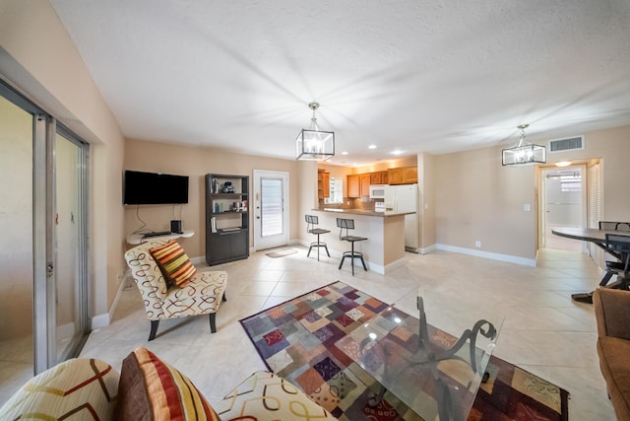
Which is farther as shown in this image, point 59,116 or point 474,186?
point 474,186

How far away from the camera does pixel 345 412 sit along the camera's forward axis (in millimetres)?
1330

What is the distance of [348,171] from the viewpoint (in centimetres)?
726

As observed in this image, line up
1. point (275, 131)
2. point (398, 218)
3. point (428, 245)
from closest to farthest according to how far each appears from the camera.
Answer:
point (275, 131), point (398, 218), point (428, 245)

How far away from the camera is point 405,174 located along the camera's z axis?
5406 mm

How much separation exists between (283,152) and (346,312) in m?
3.63

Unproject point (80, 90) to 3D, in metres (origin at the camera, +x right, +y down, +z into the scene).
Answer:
(-1.86, -0.95, 1.65)

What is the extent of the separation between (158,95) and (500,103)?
3809 mm

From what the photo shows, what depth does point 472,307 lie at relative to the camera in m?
2.40

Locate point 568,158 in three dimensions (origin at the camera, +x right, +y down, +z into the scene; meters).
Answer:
(4.42, -0.91, 3.64)

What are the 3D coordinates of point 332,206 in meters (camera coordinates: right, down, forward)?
(0.57, -0.13, 6.94)

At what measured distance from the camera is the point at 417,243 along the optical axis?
5.02 meters

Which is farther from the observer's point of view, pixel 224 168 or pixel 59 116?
pixel 224 168

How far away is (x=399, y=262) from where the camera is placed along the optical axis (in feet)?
13.3

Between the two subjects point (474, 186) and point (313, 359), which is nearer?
point (313, 359)

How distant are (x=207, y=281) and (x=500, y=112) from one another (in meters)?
4.18

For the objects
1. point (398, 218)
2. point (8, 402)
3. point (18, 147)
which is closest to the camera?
point (8, 402)

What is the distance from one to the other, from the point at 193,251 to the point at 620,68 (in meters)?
6.16

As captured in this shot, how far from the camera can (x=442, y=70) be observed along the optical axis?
1814 mm

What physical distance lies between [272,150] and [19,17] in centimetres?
370

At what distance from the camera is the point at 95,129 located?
2012 mm

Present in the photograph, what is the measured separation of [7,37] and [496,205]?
6286 millimetres

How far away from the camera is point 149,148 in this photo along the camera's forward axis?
3.84 metres
